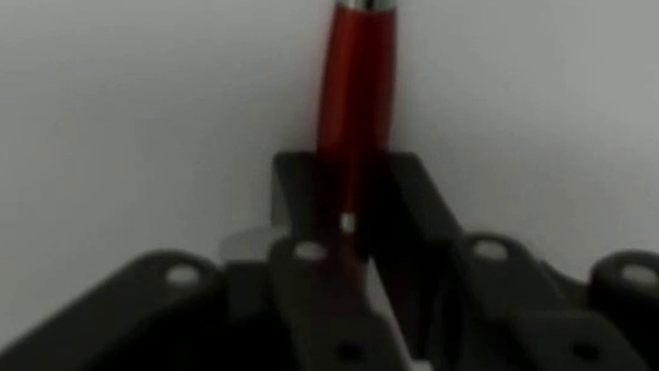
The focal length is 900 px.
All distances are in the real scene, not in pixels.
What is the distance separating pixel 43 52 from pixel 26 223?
36mm

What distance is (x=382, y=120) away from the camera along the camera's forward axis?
0.530 ft

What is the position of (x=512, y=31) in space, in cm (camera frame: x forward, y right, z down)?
(16.8, 3.2, -2.8)

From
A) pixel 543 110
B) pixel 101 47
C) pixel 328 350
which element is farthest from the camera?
pixel 543 110

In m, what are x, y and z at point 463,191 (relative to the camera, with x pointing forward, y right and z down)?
(0.182, 0.025, 0.001)

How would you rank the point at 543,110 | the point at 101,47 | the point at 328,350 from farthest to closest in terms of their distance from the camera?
the point at 543,110
the point at 101,47
the point at 328,350

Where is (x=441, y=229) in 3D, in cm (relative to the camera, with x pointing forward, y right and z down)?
(14.3, 1.6, 0.6)

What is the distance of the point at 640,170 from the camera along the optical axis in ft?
0.618

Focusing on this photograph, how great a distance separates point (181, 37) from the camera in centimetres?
15.4

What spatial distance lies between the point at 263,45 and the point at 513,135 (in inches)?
2.06

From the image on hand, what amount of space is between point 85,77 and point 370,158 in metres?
0.053

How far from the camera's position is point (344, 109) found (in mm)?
158

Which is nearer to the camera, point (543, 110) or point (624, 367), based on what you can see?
point (624, 367)

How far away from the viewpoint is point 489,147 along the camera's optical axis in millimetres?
178

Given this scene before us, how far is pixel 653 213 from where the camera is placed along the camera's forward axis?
19.4 cm

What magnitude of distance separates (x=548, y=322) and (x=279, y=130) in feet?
0.233

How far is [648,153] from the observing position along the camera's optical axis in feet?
0.613

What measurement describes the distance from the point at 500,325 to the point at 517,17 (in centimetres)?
7.2

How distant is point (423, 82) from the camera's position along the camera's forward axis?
0.169m

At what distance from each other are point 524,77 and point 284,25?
0.153 feet

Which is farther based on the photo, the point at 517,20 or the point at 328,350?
the point at 517,20

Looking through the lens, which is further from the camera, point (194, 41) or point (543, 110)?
point (543, 110)

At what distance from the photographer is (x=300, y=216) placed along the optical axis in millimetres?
145
